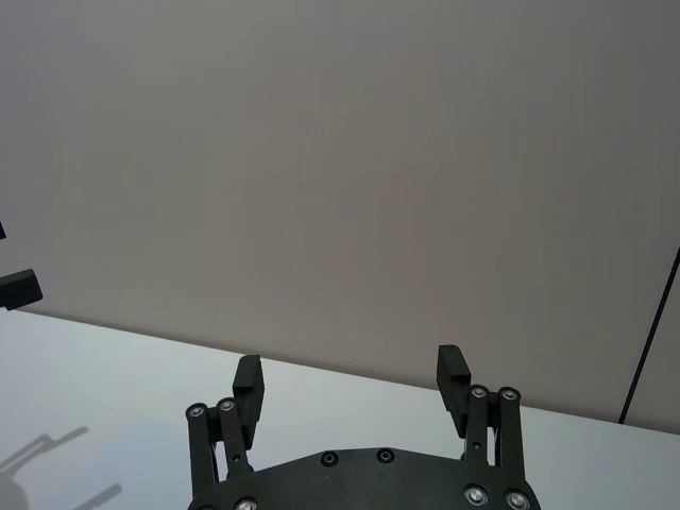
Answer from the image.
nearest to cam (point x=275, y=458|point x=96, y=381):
point x=275, y=458
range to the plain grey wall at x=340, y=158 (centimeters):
40
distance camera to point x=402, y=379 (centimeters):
47
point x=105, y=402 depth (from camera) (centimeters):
43
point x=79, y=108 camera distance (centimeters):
45
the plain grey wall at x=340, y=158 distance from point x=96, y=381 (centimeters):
36
